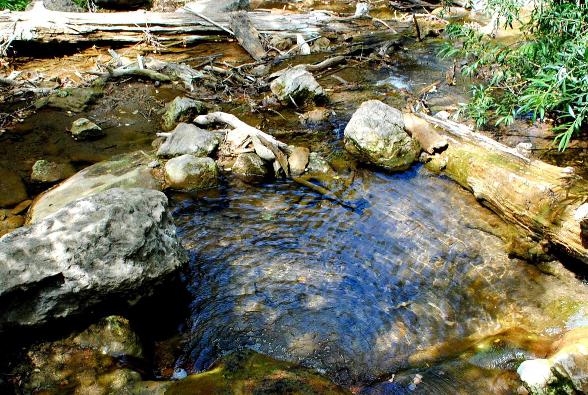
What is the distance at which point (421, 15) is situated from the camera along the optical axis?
12.2 m

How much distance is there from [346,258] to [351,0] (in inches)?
395

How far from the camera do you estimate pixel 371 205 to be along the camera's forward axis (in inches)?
230

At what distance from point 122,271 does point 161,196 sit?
86 centimetres

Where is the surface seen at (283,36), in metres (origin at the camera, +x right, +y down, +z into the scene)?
(-0.19, -3.13, 10.64)

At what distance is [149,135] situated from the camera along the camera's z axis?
7371 millimetres

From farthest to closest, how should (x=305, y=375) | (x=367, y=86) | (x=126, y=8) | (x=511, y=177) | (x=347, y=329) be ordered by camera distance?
1. (x=126, y=8)
2. (x=367, y=86)
3. (x=511, y=177)
4. (x=347, y=329)
5. (x=305, y=375)

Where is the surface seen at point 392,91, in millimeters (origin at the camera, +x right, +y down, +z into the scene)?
(1518, -1604, 8257)

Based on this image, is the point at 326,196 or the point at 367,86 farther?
the point at 367,86

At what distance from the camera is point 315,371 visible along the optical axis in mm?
3614

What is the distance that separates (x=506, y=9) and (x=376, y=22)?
621 cm

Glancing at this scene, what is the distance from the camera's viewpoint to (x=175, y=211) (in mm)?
5701

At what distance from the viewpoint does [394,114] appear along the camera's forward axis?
658cm

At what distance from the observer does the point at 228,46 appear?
415 inches

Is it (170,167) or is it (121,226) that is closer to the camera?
(121,226)

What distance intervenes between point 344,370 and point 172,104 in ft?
16.7

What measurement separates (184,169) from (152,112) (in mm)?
2310

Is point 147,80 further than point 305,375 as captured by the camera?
Yes

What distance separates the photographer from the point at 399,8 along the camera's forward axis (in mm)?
12704

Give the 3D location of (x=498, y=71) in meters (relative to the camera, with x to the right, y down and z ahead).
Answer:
(2.28, -1.38, 5.96)

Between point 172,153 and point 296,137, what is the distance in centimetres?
166

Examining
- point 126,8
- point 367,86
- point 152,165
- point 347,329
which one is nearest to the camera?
point 347,329

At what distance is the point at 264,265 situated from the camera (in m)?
4.87
